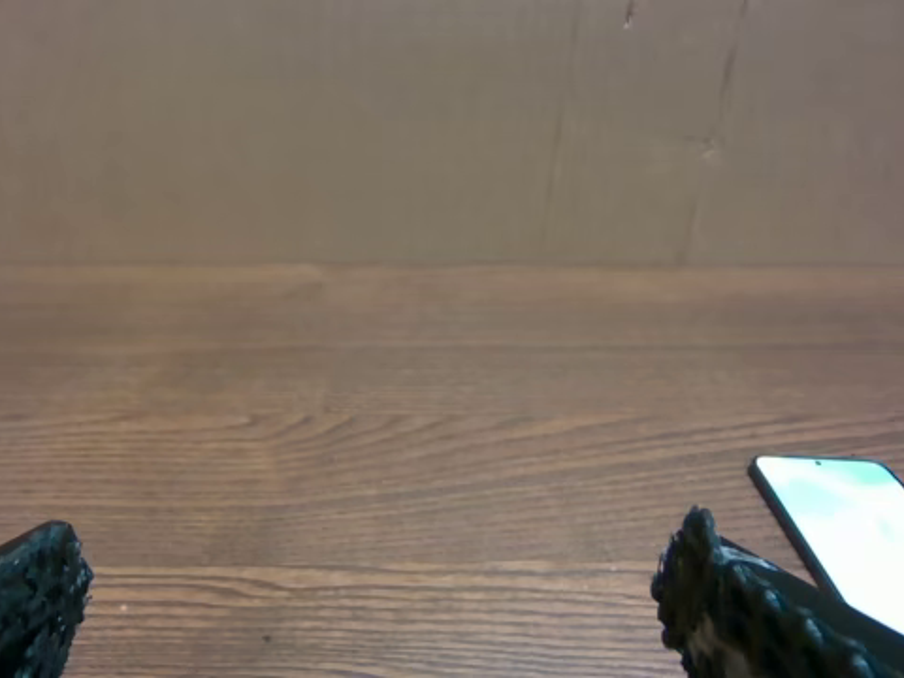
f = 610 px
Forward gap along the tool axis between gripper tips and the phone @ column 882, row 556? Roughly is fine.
That'd be 15 centimetres.
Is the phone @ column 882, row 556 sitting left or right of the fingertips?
I'm going with right.
